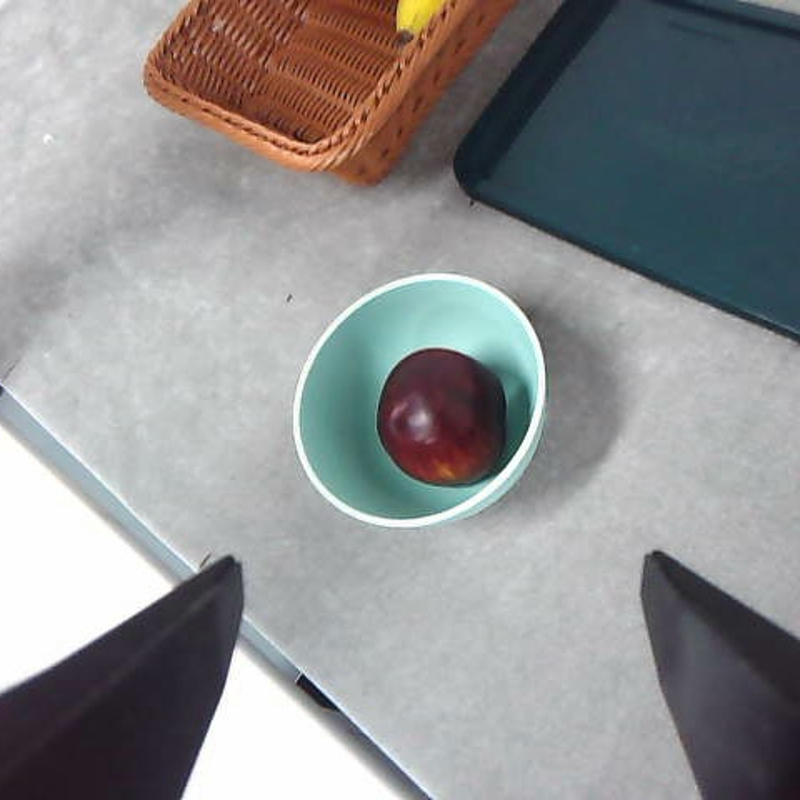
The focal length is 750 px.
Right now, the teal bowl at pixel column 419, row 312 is 258 millimetres from the gripper tips.
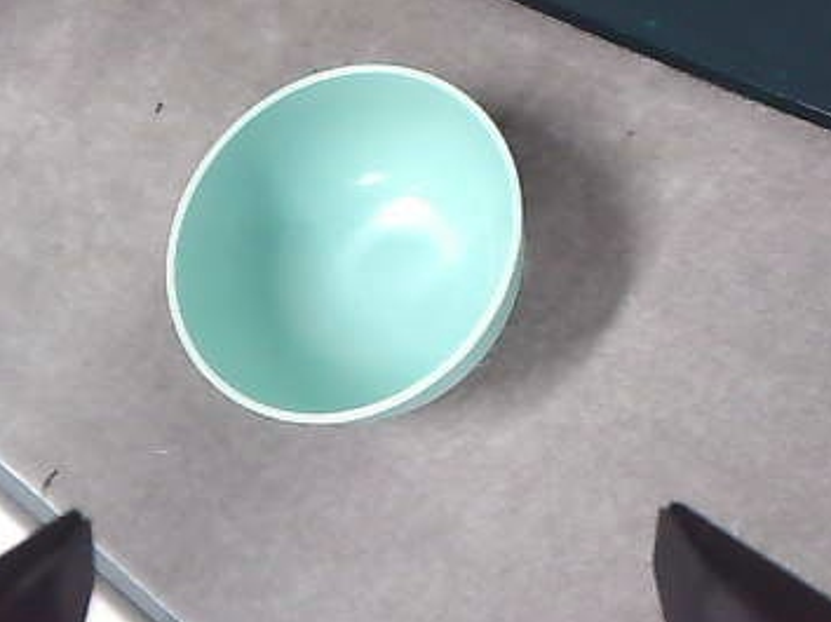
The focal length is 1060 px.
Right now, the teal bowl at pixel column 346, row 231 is 267 millimetres from the gripper tips.
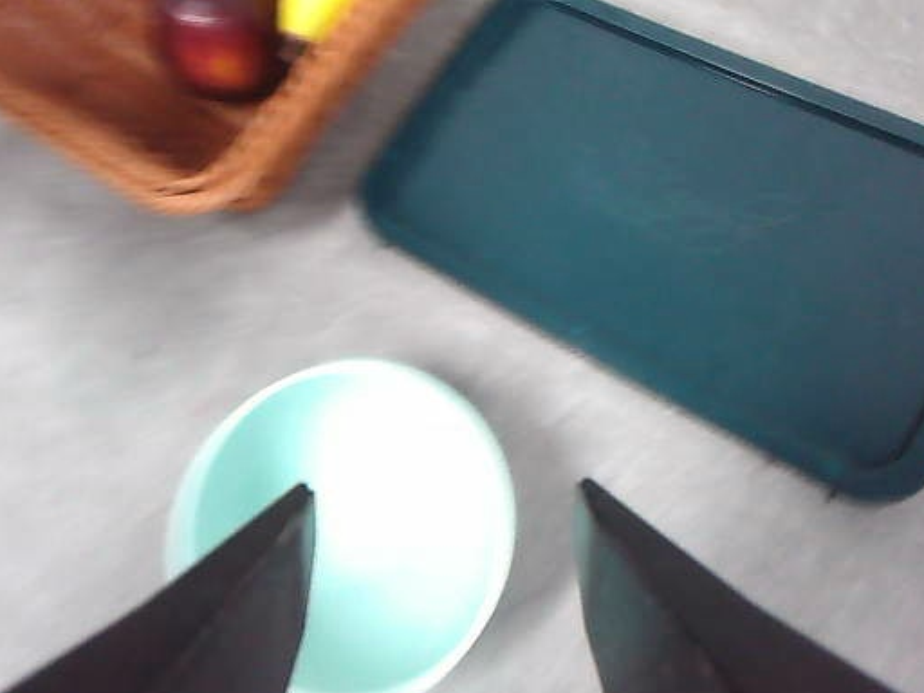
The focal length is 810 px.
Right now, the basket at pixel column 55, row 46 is 415 millimetres from the gripper tips.
